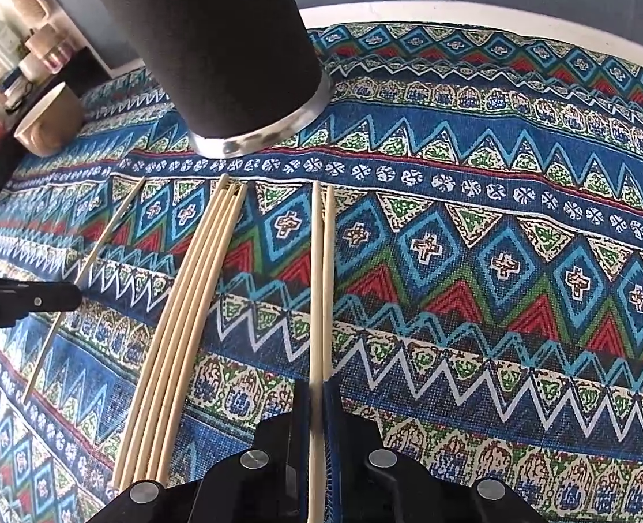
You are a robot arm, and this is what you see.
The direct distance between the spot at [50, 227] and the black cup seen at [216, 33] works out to 0.251 m.
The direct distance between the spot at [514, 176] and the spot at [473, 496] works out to 0.155 m.
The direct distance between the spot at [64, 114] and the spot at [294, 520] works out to 0.485 m.
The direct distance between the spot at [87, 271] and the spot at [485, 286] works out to 0.250 m.
